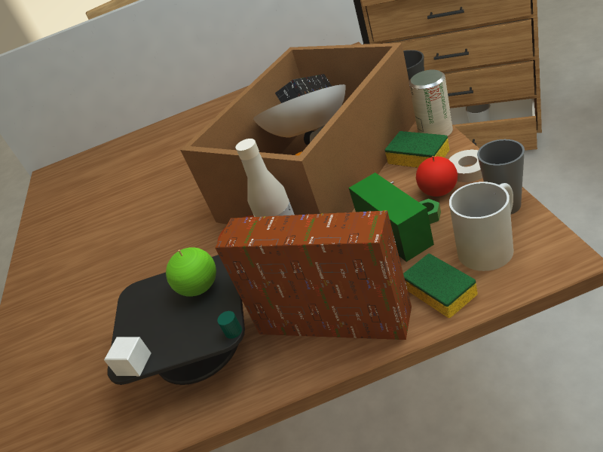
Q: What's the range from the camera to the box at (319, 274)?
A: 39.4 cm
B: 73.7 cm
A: B
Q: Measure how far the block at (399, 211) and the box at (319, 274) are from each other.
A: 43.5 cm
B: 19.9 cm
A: B
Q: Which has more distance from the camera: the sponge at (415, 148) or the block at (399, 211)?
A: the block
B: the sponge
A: B
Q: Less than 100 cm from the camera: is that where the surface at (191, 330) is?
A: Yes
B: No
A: A
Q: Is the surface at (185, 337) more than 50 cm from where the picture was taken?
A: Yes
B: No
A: A
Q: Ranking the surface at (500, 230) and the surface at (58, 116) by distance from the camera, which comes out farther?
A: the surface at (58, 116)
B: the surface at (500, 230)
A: A
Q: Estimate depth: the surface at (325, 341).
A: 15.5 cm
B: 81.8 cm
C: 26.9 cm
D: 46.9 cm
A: B
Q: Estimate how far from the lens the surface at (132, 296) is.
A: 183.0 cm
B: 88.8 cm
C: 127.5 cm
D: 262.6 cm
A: B
